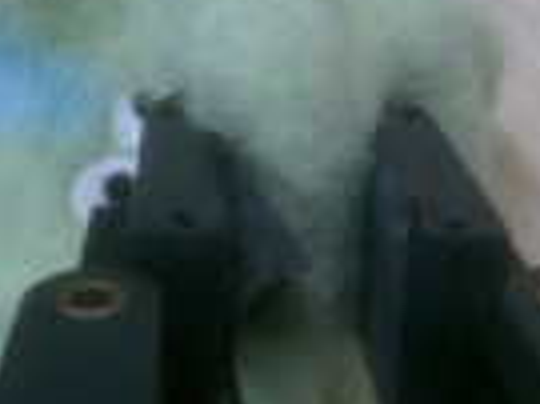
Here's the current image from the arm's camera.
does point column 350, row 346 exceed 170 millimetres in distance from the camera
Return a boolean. False
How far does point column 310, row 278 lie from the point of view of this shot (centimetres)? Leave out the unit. 8.7
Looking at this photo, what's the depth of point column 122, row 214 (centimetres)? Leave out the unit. 8.7
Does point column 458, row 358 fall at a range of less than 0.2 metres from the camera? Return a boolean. True
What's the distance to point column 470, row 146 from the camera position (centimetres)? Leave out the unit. 9.4
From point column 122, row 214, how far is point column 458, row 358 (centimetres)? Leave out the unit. 3.4
